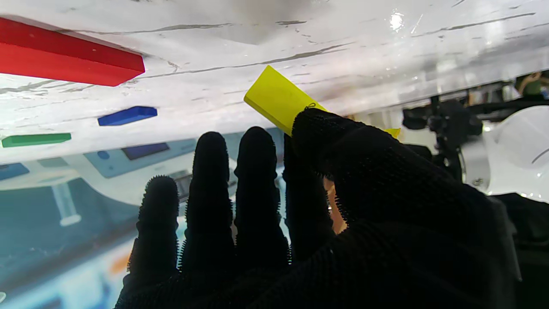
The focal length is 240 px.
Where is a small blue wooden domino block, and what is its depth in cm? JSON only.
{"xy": [138, 113], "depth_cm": 17.0}
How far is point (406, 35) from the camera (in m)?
0.132
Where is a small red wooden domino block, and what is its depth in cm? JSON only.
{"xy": [44, 54], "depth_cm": 6.6}
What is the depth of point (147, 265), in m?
0.093
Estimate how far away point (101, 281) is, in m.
0.543
